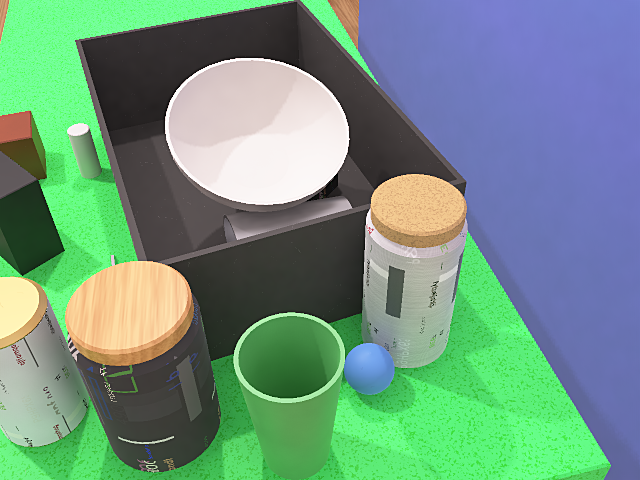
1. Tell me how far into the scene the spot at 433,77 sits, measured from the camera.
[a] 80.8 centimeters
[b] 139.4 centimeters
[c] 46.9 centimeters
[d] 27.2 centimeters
[b]
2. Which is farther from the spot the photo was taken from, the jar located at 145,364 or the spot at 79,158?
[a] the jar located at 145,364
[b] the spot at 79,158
[b]
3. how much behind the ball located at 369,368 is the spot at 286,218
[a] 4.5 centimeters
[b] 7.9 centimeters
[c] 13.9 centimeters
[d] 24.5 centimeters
[b]
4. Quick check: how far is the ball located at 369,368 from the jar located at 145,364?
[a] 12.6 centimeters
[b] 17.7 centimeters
[b]
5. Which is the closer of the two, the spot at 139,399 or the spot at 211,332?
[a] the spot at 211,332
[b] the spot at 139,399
[b]
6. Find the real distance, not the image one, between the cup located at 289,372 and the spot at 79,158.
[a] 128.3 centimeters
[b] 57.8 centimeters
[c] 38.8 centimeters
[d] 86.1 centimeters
[c]
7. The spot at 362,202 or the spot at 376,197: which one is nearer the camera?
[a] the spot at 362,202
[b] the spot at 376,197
[b]
